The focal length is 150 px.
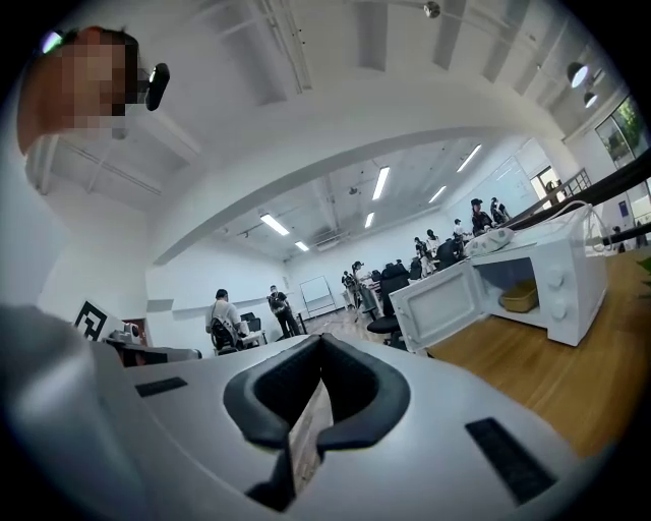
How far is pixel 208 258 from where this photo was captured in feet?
8.72

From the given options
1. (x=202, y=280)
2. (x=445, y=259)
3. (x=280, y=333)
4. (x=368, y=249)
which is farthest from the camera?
(x=368, y=249)

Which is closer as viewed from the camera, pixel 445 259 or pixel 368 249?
pixel 445 259

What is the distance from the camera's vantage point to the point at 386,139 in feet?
3.95

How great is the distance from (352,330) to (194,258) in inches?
137.94

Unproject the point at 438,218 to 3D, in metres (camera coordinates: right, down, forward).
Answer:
(3.937, -1.406, 4.469)

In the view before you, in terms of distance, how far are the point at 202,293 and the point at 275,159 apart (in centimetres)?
246.8

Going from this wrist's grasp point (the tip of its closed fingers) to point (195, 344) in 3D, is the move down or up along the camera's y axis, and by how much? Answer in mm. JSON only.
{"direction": "down", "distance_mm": 1233}

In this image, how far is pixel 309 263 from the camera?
5.09 metres

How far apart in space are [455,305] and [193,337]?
2977mm

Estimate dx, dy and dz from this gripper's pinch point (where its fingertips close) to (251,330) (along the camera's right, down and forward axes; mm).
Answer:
(-1397, 1329, 2581)

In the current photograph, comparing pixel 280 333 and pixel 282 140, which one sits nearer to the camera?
pixel 282 140

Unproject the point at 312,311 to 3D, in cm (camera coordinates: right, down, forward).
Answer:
(-36.4, 172.2, 487.5)

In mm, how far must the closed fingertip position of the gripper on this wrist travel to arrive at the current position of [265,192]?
1598

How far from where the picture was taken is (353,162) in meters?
1.41

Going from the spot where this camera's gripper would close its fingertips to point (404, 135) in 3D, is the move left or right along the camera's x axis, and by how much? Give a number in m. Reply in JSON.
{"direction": "right", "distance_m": 0.806}

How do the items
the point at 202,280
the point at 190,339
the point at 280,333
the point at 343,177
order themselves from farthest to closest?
the point at 280,333, the point at 343,177, the point at 202,280, the point at 190,339

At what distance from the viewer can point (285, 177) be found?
1326 mm

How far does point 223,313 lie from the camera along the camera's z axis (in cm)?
176.1

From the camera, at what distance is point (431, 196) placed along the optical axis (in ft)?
13.79

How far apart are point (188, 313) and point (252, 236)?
8.276ft

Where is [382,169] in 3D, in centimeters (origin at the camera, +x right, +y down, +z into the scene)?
(116.1, -176.8, 266.9)

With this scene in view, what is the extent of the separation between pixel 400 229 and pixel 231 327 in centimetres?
513.0

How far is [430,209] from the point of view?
453.9cm

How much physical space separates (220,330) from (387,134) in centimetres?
281.2

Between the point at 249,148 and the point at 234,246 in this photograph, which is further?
the point at 234,246

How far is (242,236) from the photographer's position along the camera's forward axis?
3639 mm
